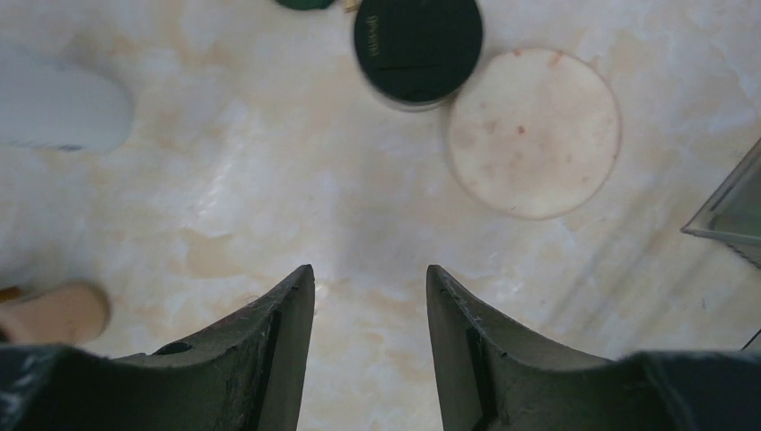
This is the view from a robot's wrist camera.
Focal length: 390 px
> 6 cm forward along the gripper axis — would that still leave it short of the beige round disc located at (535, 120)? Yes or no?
yes
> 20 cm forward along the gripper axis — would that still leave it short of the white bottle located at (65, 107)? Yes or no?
no
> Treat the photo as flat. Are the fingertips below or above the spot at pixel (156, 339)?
above
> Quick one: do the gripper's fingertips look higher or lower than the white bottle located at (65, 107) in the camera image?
lower
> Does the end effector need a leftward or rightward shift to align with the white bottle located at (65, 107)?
left
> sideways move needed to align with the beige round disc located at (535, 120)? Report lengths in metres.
right: 0.08 m
